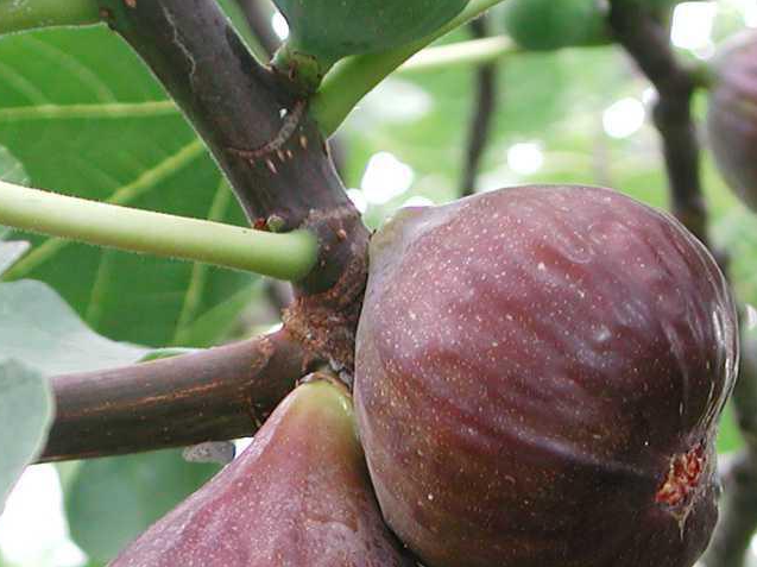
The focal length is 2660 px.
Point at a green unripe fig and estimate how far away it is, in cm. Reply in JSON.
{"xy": [557, 13], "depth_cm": 50.8}
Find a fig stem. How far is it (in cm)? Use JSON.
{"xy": [58, 209], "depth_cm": 29.6}
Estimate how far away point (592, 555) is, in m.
0.295
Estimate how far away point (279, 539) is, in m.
0.297
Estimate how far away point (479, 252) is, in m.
0.292
